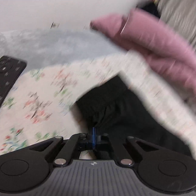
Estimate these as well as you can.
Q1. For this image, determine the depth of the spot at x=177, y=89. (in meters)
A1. About 0.572 m.

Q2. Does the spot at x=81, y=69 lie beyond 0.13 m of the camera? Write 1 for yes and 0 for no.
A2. 1

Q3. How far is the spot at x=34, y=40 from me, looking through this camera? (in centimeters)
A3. About 28.1 cm.

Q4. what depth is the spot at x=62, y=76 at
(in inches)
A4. About 9.9 in.

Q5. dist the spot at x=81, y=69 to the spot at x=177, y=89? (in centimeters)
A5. About 59.9 cm.

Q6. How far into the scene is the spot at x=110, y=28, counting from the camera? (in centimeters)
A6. About 61.7 cm.

